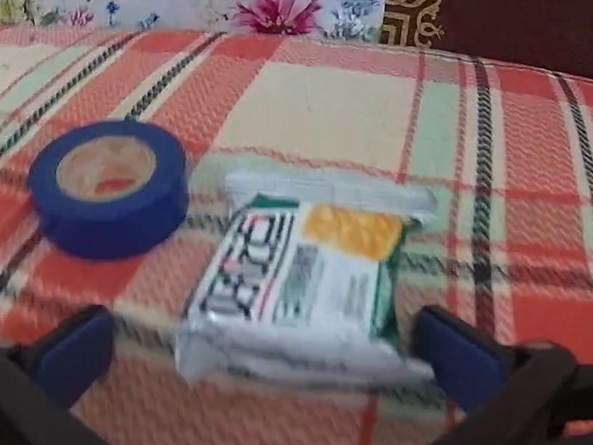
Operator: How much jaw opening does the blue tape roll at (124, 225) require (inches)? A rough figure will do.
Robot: 2 in
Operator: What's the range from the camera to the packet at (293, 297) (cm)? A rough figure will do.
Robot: 13 cm
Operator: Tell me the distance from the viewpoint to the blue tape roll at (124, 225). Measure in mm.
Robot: 161 mm
